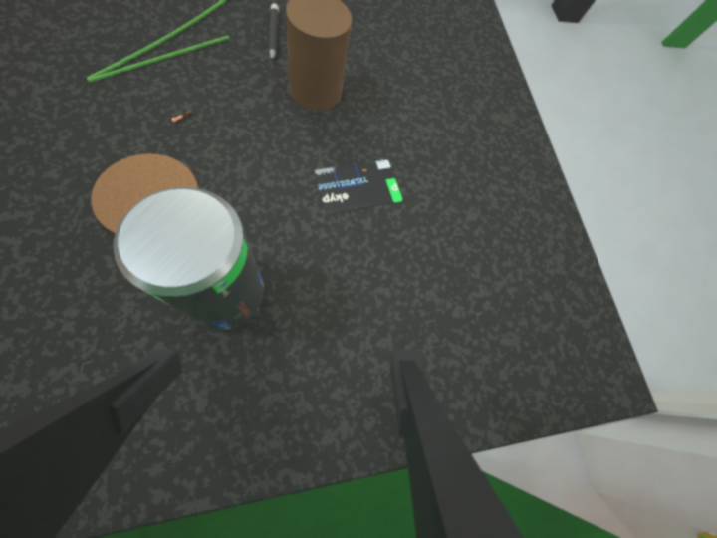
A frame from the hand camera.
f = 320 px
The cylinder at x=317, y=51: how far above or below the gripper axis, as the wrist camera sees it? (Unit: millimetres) Just 181 mm up.
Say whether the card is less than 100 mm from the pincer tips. no
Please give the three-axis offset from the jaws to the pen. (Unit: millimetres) The pen is 83 mm left, 235 mm up and 345 mm forward.
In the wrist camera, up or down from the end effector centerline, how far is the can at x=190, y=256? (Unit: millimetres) Offset is 25 mm up.
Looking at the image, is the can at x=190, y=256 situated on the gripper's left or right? Left, I think.
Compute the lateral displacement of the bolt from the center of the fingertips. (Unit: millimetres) Probably 163 mm left.
